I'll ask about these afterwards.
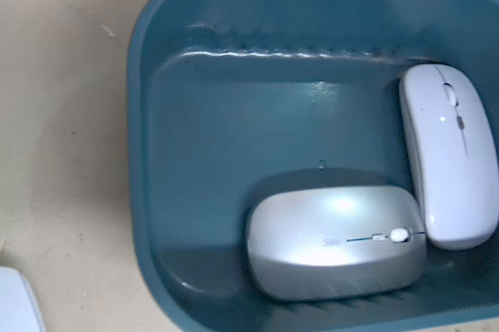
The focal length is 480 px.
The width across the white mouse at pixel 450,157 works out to 5.6 cm.
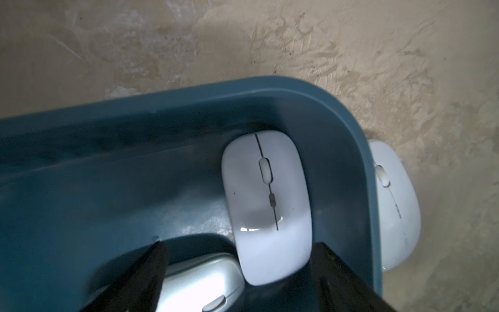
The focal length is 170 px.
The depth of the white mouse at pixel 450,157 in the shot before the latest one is 28.9 cm.
